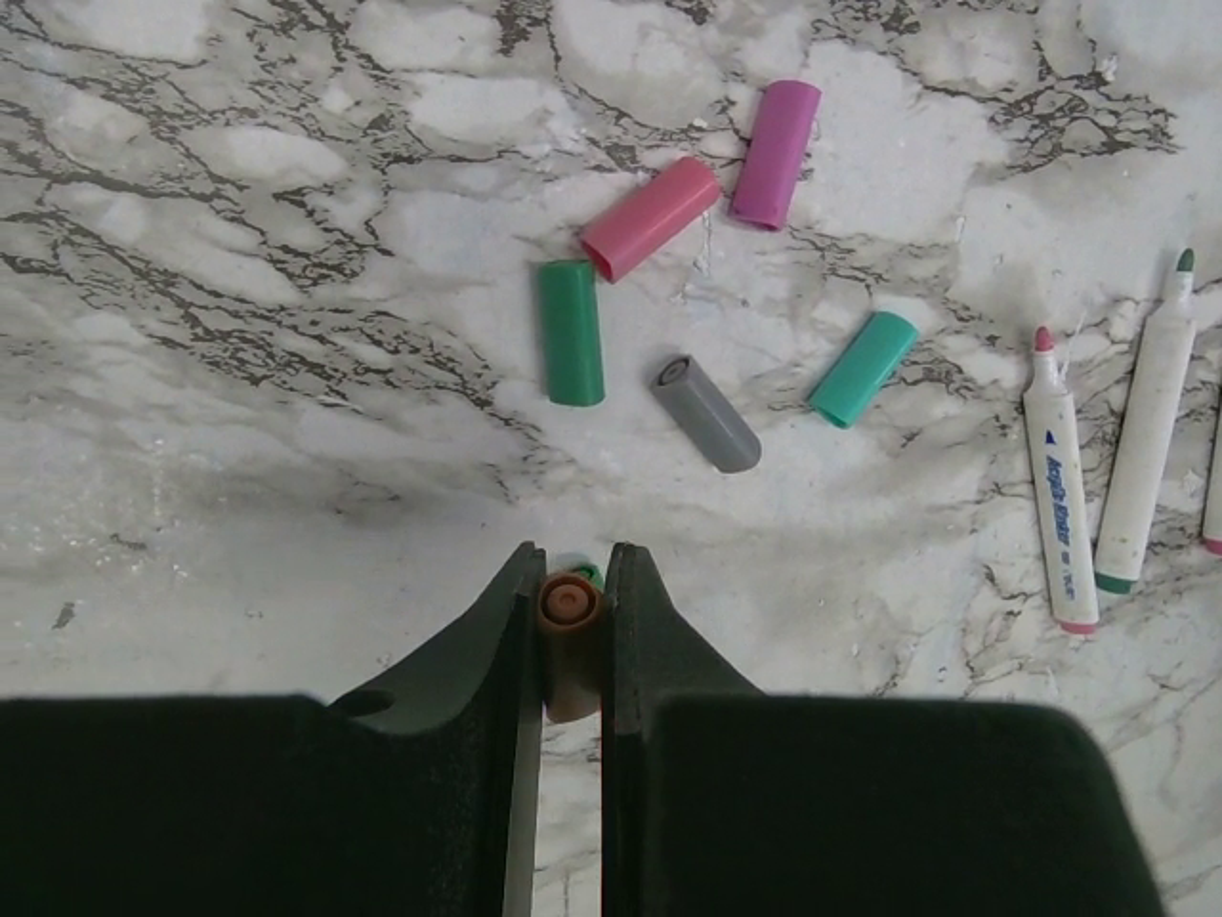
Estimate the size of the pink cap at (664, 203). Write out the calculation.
Real size ≈ 3.2 cm
Opposite edges: (594, 260), (709, 168)
Size in pixels = √((709 − 594)² + (260 − 168)²) = 147 px
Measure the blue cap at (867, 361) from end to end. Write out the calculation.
Real size ≈ 3.1 cm
Opposite edges: (826, 417), (901, 318)
Size in pixels = √((901 − 826)² + (417 − 318)²) = 124 px
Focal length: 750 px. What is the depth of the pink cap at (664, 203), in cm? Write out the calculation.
Depth = focal length × real size ÷ size in pixels = 750 × 3.2 ÷ 147 = 16.3 cm
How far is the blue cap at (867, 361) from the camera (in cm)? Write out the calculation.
Depth = focal length × real size ÷ size in pixels = 750 × 3.1 ÷ 124 = 18.8 cm
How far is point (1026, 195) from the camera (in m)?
0.200
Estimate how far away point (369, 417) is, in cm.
15.9
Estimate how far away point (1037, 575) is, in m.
0.248
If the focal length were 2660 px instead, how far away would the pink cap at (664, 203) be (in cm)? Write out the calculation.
Depth = focal length × real size ÷ size in pixels = 2660 × 3.2 ÷ 147 = 57.9 cm
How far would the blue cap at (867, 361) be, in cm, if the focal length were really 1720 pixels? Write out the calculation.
Depth = focal length × real size ÷ size in pixels = 1720 × 3.1 ÷ 124 = 43.0 cm
